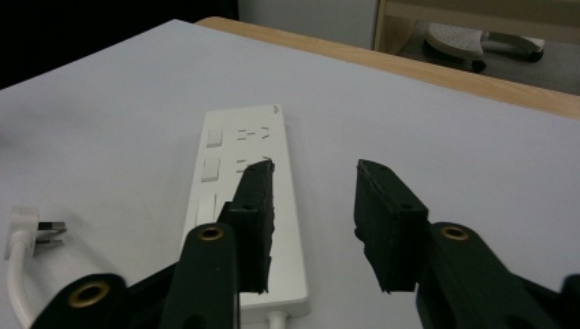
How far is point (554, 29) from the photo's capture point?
1136mm

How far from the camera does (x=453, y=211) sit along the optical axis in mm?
245

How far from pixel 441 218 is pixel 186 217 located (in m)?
0.202

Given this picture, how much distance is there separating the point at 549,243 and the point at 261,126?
25.4 cm

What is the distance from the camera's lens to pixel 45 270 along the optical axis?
0.226m

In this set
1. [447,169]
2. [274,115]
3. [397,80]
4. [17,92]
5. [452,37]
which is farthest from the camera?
[452,37]

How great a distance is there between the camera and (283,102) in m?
0.375

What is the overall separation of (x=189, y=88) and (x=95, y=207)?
207mm

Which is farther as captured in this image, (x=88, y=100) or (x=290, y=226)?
(x=88, y=100)

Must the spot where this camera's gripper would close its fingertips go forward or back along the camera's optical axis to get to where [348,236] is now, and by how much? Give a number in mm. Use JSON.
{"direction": "forward", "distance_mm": 121}

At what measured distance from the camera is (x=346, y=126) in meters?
0.332

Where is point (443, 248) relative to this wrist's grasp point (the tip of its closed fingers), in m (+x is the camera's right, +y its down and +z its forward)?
(0.024, 0.011, -0.049)

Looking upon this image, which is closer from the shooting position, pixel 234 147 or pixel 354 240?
pixel 354 240

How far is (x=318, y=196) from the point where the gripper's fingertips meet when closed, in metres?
0.154

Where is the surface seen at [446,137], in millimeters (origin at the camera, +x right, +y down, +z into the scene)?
(165, -28, 310)

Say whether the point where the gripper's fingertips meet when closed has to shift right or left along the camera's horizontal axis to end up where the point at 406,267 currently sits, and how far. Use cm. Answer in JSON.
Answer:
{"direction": "right", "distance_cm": 2.1}

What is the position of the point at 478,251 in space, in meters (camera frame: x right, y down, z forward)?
(0.040, 0.018, 0.062)

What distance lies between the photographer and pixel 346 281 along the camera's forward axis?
8.20 inches

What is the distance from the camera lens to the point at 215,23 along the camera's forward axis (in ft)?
2.080

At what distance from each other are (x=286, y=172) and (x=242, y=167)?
0.039 m

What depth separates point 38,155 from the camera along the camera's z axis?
1.073 feet

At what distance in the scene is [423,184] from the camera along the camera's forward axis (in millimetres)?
267

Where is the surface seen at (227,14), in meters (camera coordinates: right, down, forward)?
(-0.276, -0.667, 1.321)

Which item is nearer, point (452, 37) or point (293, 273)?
point (293, 273)

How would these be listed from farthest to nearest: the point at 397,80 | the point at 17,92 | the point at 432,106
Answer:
the point at 17,92 → the point at 397,80 → the point at 432,106

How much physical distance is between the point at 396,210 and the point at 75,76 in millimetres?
552

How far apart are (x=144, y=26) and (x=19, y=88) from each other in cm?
69.2
